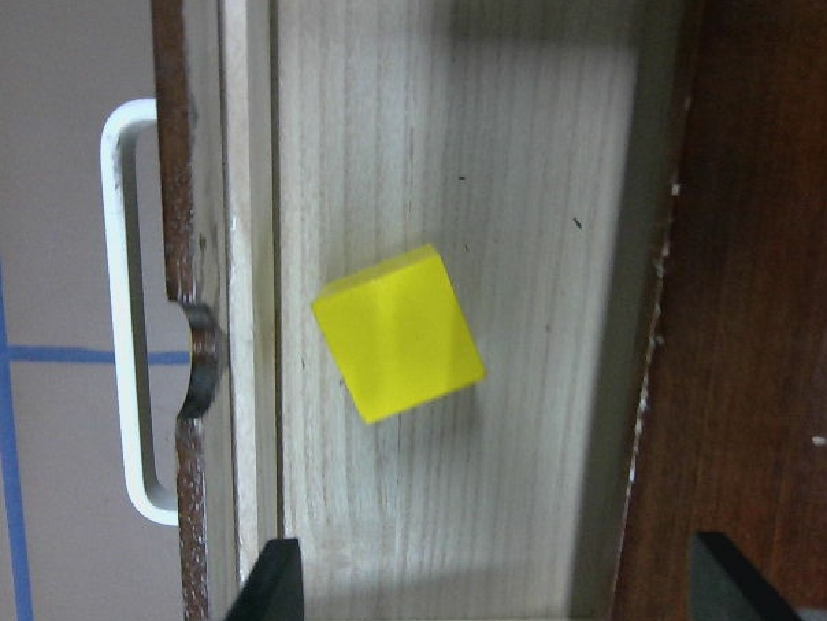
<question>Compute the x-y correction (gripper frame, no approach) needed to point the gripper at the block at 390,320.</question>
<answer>3.1 cm left, 5.0 cm up.</answer>
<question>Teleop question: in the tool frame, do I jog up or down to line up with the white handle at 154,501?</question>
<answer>Down.</answer>
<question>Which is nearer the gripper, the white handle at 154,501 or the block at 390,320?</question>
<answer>The block.</answer>
